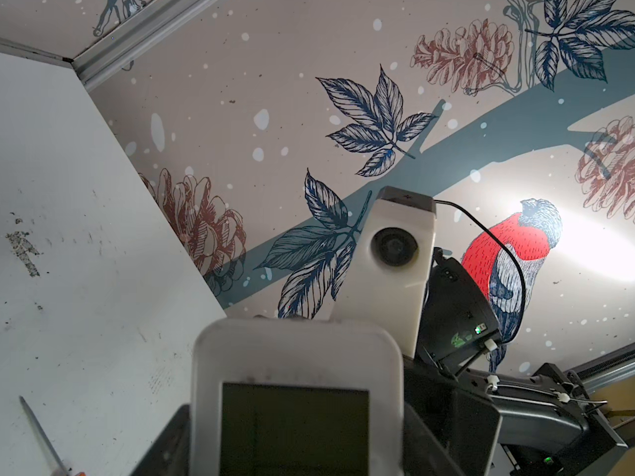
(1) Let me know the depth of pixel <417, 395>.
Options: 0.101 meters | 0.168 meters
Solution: 0.168 meters
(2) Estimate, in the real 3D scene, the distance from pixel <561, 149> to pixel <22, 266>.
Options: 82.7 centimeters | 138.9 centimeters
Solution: 82.7 centimeters
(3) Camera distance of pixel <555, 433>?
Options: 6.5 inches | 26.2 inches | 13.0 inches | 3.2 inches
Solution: 13.0 inches
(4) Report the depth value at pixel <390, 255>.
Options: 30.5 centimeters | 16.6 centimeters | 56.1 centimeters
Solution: 16.6 centimeters
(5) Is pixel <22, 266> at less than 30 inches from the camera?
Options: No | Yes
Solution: Yes
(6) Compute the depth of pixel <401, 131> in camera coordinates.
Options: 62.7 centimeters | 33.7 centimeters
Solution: 62.7 centimeters
